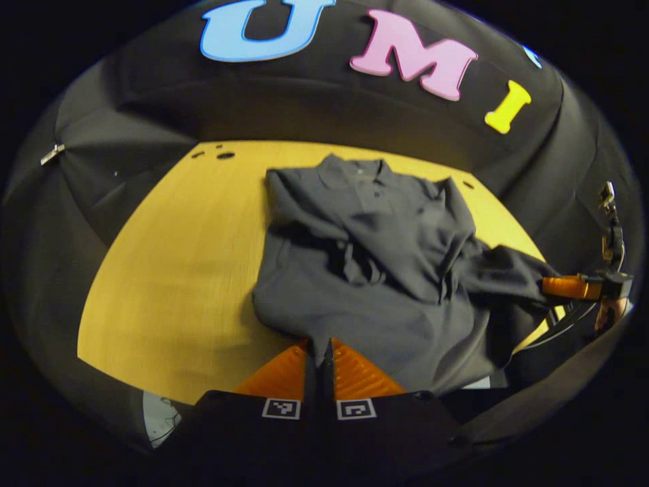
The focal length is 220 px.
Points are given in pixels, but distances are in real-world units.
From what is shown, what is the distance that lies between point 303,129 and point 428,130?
399 mm

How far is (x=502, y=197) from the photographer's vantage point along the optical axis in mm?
738

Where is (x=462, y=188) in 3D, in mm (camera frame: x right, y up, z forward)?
(480, 220, 624)

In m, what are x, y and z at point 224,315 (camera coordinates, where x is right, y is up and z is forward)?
(-0.116, -0.094, 0.218)

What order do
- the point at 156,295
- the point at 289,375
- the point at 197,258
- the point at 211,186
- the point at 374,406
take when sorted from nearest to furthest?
the point at 374,406
the point at 289,375
the point at 156,295
the point at 197,258
the point at 211,186

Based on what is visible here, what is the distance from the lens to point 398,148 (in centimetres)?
65.5

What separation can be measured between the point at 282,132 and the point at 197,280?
0.565m

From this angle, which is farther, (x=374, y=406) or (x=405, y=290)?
(x=405, y=290)

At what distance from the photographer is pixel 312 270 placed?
269mm

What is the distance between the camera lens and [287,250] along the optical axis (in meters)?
0.291

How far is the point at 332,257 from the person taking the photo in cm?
28.8

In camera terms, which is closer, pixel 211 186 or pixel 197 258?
pixel 197 258

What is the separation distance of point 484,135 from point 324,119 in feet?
1.842

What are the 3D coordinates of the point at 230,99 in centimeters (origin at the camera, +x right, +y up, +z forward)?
(-25.7, 45.3, 42.9)

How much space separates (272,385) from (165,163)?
79.9 cm

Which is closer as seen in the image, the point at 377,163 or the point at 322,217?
the point at 322,217

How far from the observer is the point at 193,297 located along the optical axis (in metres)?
0.227

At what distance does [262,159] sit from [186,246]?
35.7cm

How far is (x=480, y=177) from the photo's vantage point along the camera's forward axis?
2.431ft

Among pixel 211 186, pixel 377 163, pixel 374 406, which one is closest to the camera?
pixel 374 406

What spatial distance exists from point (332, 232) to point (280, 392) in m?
0.243

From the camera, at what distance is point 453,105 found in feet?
1.393

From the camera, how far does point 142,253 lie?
0.253 m
